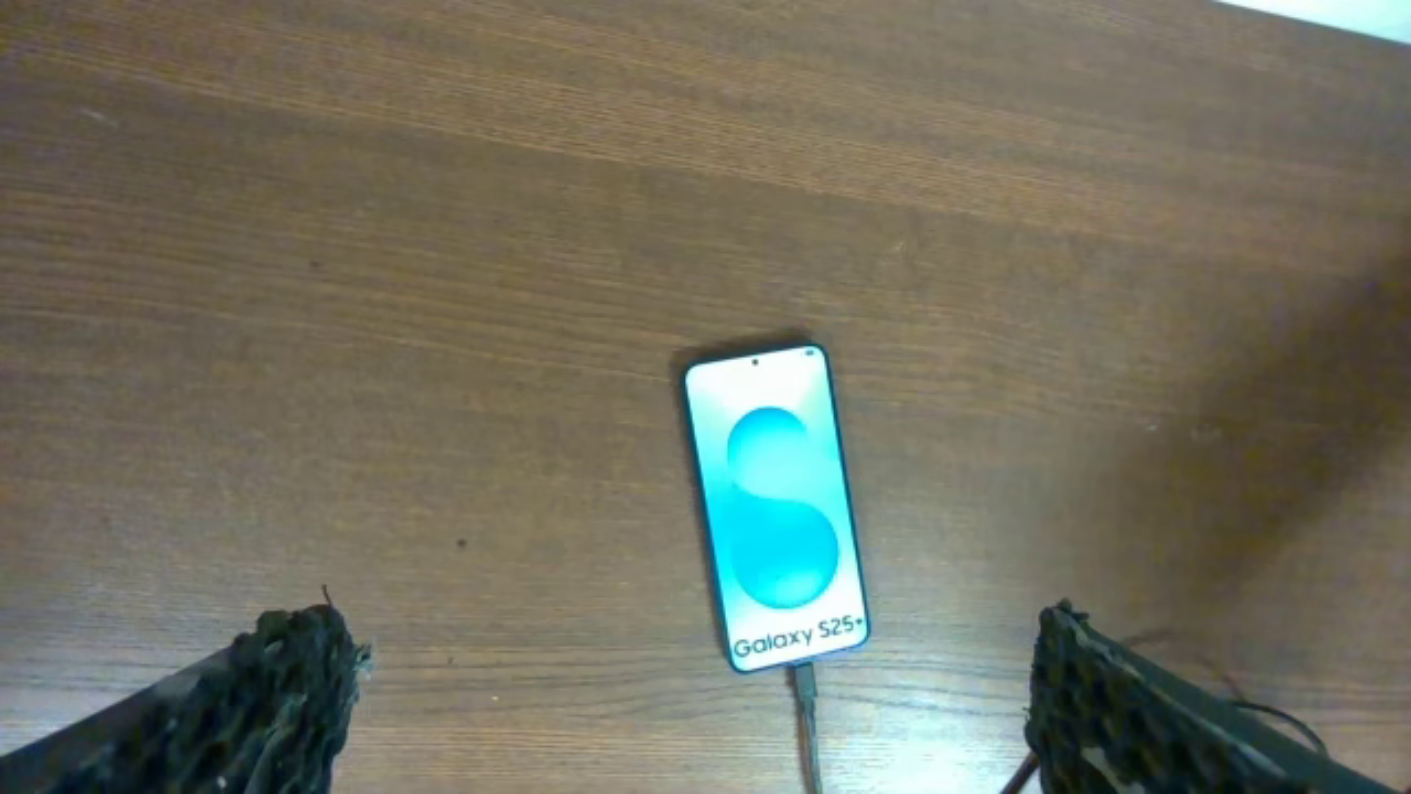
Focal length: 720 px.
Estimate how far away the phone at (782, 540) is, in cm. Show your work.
Actual size ≈ 15.7 cm
Edge pixels: (752, 353), (802, 657)
Size in the image = √((802 − 752)² + (657 − 353)²) = 308 px
Depth = focal length × actual size / size in the image = 720 × 15.7 / 308 = 36.7 cm
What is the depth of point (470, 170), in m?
0.343
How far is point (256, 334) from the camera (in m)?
0.326
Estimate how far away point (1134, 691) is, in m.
0.075
